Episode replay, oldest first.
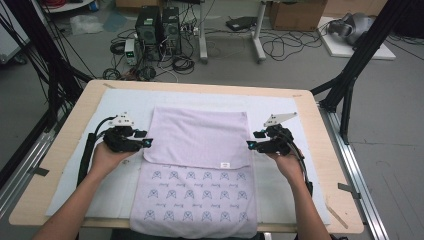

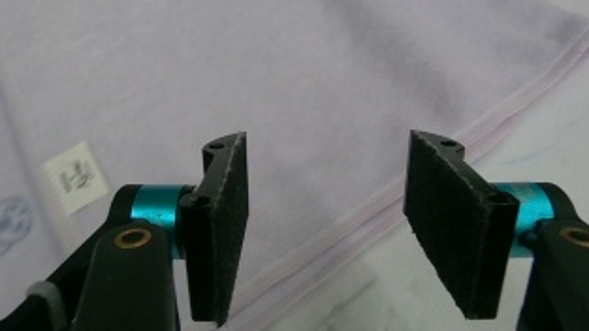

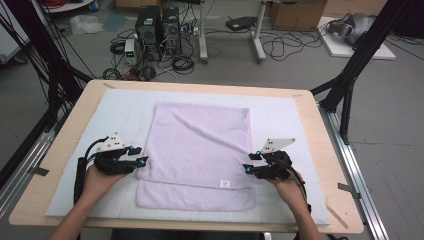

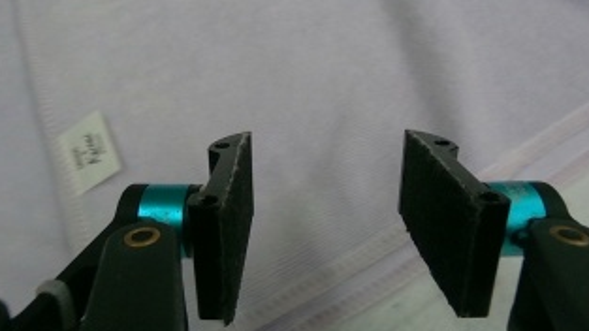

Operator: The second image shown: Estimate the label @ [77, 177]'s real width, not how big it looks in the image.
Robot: 21 millimetres.
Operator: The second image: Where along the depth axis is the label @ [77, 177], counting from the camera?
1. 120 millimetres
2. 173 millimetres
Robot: 2.
